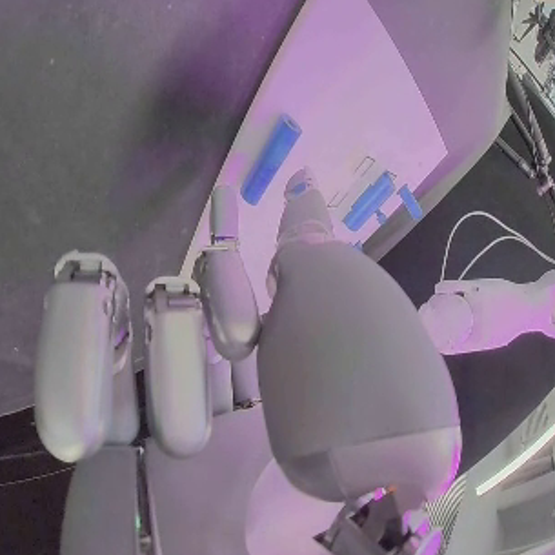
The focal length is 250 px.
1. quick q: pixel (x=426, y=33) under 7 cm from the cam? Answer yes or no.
No
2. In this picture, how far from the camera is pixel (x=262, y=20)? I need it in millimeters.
87
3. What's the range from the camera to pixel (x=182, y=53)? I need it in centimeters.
8.1
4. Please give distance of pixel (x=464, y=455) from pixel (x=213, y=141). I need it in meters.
1.449
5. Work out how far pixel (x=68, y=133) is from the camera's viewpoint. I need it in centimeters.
7.5
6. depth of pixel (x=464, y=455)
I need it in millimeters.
895
